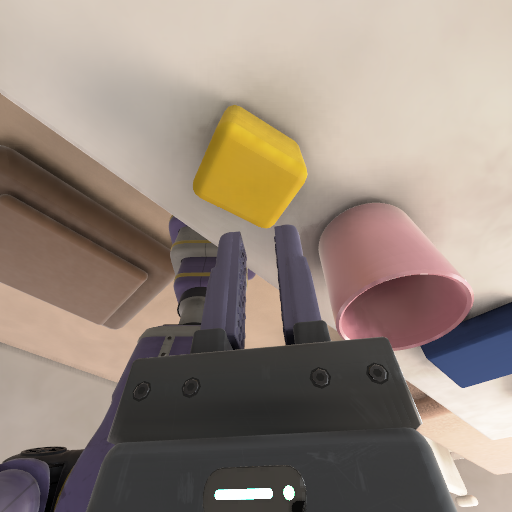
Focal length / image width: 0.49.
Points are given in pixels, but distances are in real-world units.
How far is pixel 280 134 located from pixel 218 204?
0.07 m

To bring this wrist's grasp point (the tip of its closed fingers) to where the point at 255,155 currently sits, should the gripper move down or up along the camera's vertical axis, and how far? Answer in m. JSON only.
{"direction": "up", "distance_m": 0.048}

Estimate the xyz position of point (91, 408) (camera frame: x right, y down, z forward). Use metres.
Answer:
(-1.421, 1.317, 2.267)

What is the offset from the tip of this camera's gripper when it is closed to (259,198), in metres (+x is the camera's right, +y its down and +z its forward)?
(0.000, -0.028, 0.031)

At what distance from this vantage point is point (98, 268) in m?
1.29

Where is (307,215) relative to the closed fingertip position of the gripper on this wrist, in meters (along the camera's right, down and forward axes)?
(0.045, -0.029, 0.107)

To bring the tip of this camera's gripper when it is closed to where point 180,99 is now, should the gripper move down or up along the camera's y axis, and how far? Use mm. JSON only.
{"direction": "up", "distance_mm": 100}

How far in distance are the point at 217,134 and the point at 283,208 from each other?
0.06 metres

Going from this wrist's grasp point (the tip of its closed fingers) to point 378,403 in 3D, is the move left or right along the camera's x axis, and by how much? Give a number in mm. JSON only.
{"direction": "right", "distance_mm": 24}

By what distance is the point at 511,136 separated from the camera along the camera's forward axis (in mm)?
192

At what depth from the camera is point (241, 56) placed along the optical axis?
165 mm

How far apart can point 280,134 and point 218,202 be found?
6.6cm

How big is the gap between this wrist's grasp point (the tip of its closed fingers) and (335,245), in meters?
0.10

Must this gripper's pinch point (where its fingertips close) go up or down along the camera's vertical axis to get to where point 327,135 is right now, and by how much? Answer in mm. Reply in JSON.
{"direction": "up", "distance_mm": 82}

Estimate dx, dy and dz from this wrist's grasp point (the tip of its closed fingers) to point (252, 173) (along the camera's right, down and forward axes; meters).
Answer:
(-0.004, -0.040, 0.021)

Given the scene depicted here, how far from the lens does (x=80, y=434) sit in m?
2.12

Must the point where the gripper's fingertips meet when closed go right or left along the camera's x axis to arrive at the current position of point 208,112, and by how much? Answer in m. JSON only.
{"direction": "left", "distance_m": 0.035}

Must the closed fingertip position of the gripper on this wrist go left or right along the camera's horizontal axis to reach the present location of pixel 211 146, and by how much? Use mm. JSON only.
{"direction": "left", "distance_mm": 26}

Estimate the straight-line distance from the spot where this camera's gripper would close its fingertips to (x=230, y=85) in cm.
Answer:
11.6

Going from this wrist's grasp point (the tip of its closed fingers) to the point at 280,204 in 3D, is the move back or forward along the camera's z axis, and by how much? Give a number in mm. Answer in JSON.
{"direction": "forward", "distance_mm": 33}
